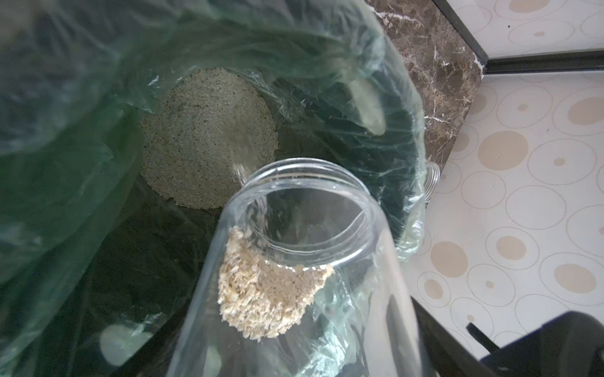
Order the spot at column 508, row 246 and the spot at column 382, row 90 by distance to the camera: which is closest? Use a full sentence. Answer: From the camera's viewpoint, the closer of the spot at column 508, row 246 and the spot at column 382, row 90 is the spot at column 382, row 90.
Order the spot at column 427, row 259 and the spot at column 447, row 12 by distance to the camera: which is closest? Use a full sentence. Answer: From the camera's viewpoint, the closer of the spot at column 427, row 259 and the spot at column 447, row 12 is the spot at column 447, row 12.
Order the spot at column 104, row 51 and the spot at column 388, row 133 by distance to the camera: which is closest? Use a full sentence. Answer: From the camera's viewpoint, the closer of the spot at column 104, row 51 and the spot at column 388, row 133 is the spot at column 104, row 51.
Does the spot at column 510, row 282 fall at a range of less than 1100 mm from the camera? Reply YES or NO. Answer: YES
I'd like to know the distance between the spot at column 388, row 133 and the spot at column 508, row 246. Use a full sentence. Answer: The real-world distance between the spot at column 388, row 133 and the spot at column 508, row 246 is approximately 701 mm.
